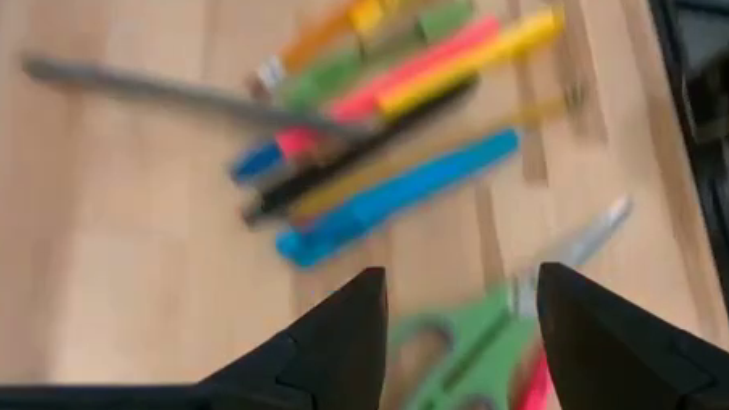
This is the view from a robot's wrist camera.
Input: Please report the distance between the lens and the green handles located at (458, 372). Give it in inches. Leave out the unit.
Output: 9.0
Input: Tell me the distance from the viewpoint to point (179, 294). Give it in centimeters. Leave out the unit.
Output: 22.4
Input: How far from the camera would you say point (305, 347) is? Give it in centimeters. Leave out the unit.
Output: 7.1
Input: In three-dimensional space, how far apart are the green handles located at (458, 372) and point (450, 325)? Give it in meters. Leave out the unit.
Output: 0.021
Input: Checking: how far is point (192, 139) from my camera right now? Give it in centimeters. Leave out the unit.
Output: 24.7
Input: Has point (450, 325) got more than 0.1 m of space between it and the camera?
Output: Yes
